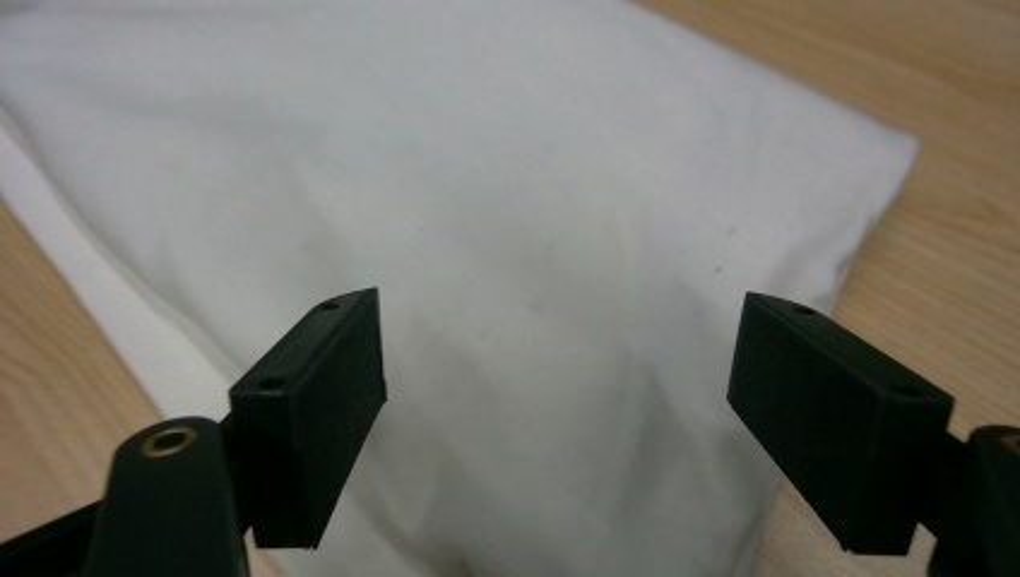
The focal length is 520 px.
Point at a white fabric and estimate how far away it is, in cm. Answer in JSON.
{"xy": [525, 162], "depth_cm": 16.1}
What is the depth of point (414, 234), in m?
0.15
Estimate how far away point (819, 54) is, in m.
0.19
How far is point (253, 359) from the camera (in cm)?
12.7
